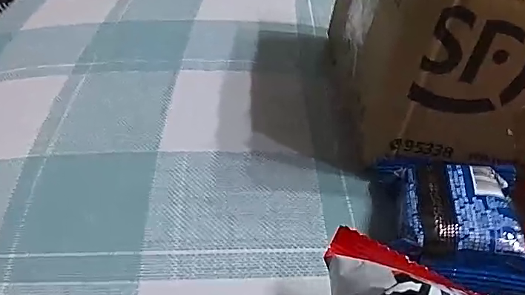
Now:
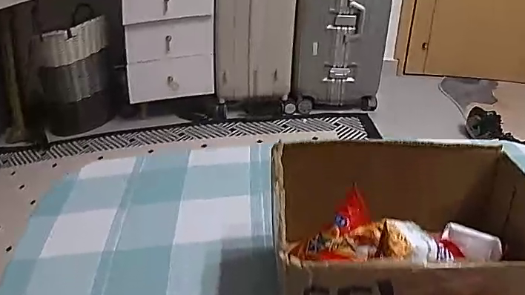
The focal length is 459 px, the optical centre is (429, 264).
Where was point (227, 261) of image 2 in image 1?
[265, 40]
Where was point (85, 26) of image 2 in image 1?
out of view
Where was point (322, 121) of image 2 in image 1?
out of view
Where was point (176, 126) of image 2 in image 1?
out of view
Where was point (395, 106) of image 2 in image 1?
out of view
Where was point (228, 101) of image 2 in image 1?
out of view
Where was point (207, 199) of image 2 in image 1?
out of view
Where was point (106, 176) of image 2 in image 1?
out of view
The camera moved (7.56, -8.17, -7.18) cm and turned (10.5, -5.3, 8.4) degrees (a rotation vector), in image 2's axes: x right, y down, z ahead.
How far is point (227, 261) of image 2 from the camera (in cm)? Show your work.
Match in image 1: (265, 40)
Lens distortion: too large to triangulate
Estimated depth: about 37.5 cm
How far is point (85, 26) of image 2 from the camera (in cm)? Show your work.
Match in image 1: out of view, so can't triangulate
Estimated depth: about 111.3 cm
